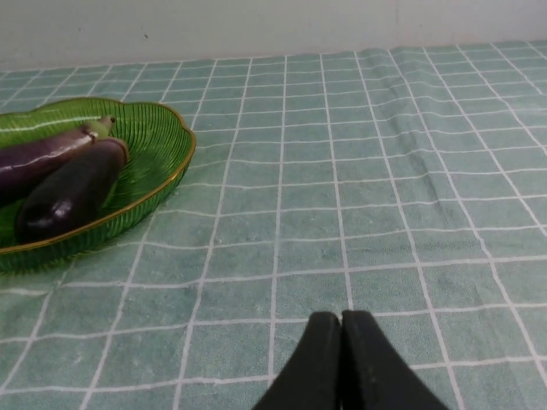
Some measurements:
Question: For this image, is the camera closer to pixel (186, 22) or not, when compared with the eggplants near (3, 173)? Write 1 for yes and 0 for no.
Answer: 0

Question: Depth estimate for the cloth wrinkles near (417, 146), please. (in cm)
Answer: 47.8 cm

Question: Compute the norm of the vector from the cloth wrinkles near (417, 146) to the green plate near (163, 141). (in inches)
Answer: 9.1 in

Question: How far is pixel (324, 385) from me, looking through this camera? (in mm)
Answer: 83 mm

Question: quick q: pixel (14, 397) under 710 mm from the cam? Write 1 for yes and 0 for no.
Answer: 1

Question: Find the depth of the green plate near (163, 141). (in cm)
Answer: 48.9 cm

